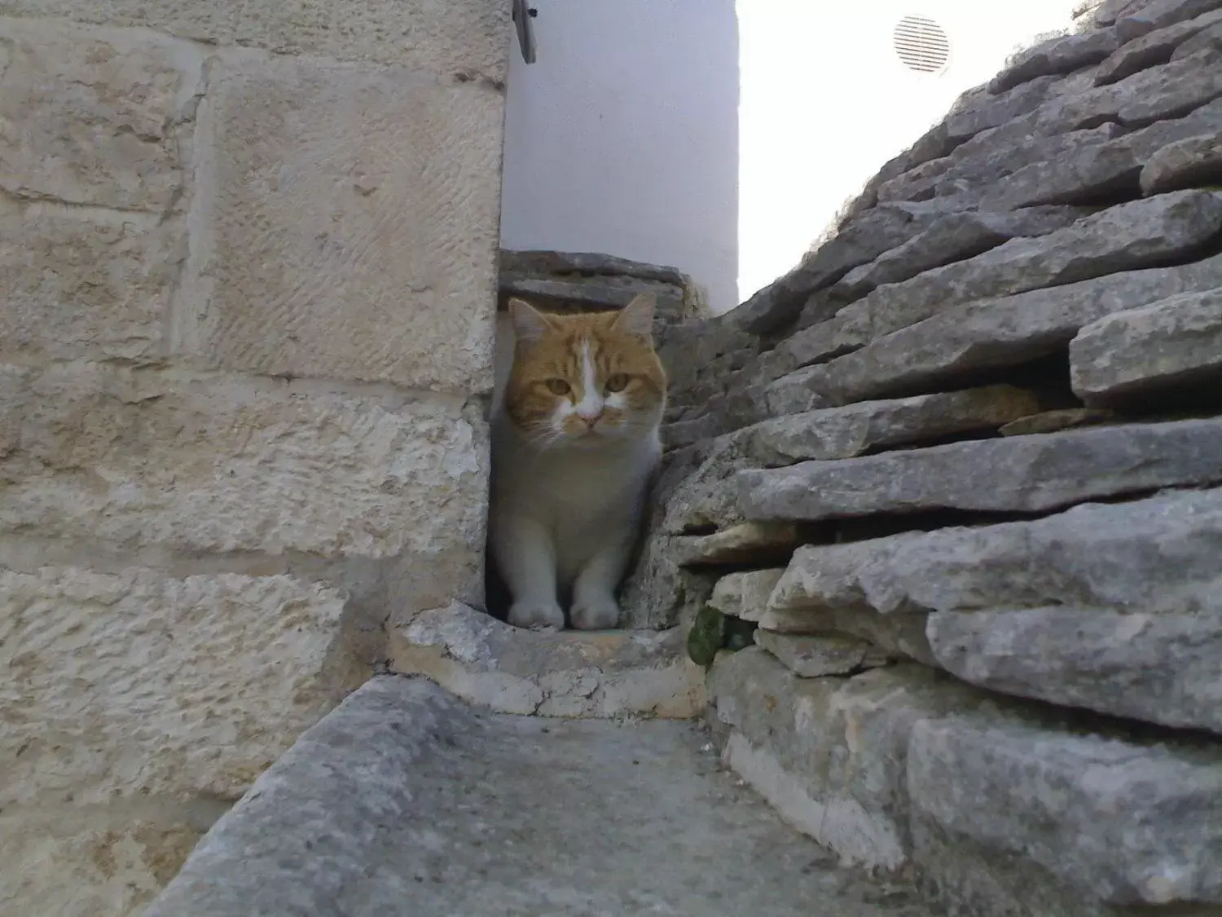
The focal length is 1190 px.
The limestone block seen at (344, 224) is at a depth of 31 inches.
The range from the camera to the cat seen at (574, 460) is 39 inches.
In reality, the cat seen at (574, 460) is 5 inches wide.
End to end, the flat stone slab seen at (549, 667) spans about 8 inches.
The z-distance from the camera to the flat stone slab seen at (549, 667) is 30 inches.
